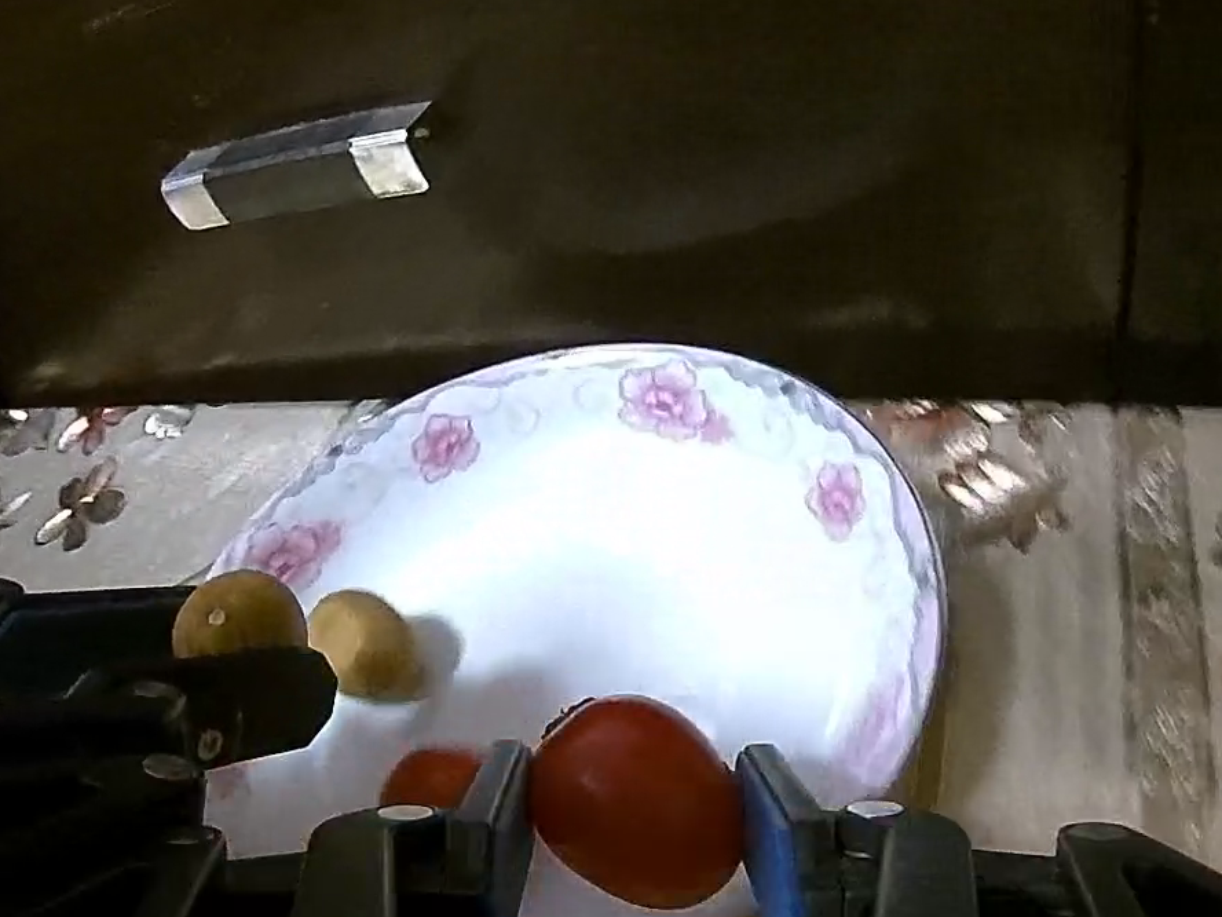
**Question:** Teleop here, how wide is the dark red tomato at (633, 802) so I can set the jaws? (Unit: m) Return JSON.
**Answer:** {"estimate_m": 0.033}

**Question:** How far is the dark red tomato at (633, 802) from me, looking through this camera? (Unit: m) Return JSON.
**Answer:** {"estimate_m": 0.131}

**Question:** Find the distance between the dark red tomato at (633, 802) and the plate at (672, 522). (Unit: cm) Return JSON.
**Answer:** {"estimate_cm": 12.7}

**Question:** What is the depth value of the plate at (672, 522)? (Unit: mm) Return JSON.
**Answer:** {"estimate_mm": 252}

